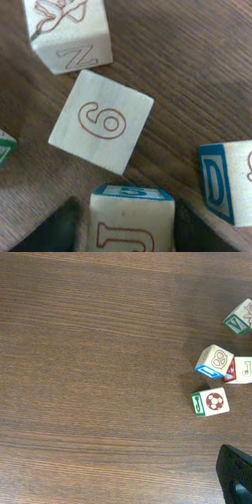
<question>Tell me the sideways distance I'd have to cover to line up with the soccer-ball block at (210,402).</question>
<answer>Right by 12cm.</answer>
<question>How far to go forward till I'm level with the soccer-ball block at (210,402)?</question>
<answer>16cm.</answer>
